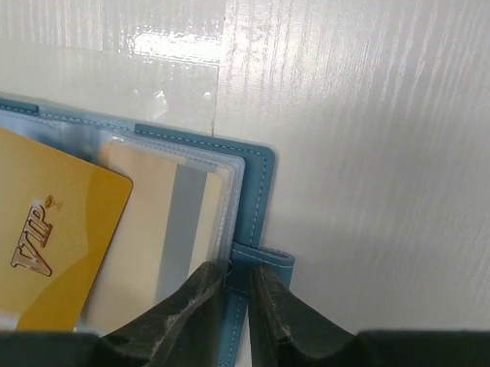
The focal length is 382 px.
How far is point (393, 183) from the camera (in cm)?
14.2
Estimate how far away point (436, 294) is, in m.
0.150
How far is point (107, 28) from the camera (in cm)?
14.7
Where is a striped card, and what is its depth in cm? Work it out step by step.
Position in the image: (171, 250)
Opposite edges: (113, 238), (217, 248)
Size in pixels = √((217 - 113)² + (248 - 238)²) = 104 px
True size ≈ 4.5 cm
Depth = focal length · true size / size in pixels = 382 · 4.5 / 104 = 16.5 cm
